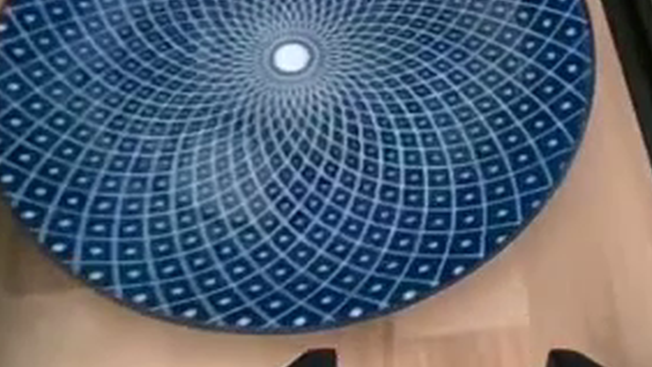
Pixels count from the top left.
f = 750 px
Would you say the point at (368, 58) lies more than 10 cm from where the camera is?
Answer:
Yes.
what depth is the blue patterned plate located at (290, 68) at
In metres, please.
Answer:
0.279 m.
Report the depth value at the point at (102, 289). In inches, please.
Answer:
9.0 in.
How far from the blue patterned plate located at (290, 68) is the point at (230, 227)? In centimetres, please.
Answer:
6.7 cm.
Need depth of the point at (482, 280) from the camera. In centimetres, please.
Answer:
24.7 cm.
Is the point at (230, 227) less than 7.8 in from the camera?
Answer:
No.
